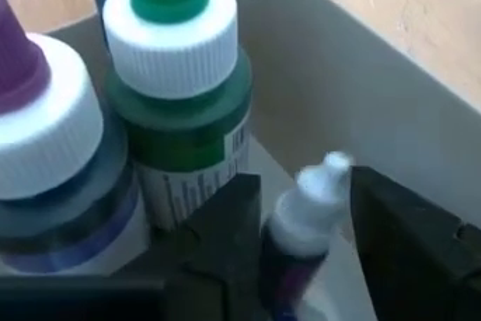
**Question:** Does moving the small bottle at (306, 219) a short way to the left in the image take it farther from the green-tipped bottle at (170, 62)?
**Answer:** no

**Question:** If the photo is rotated 180 degrees, on which side of the small bottle at (306, 219) does the green-tipped bottle at (170, 62) appear, right or left?
**Answer:** right

